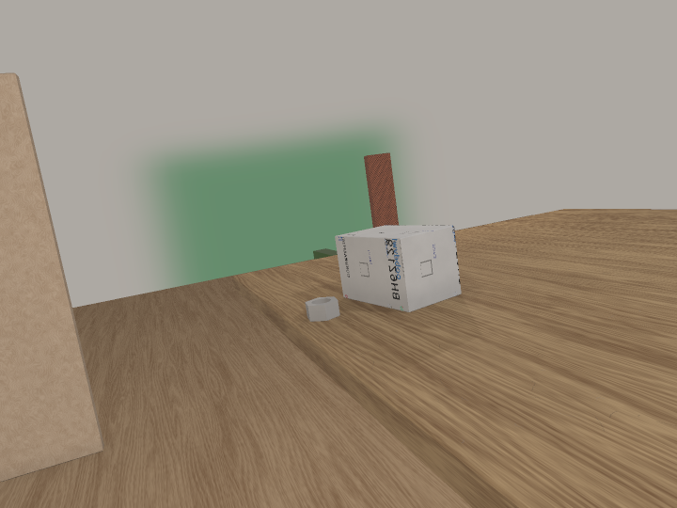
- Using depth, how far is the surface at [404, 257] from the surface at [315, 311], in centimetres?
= 12.9
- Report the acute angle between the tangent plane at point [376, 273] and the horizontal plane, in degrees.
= 90
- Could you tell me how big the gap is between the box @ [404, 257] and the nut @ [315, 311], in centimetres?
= 4.7
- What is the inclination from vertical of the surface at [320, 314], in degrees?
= 0
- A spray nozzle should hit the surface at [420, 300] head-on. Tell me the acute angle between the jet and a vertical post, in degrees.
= 90
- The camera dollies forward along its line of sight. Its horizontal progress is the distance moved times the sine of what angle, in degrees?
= 81
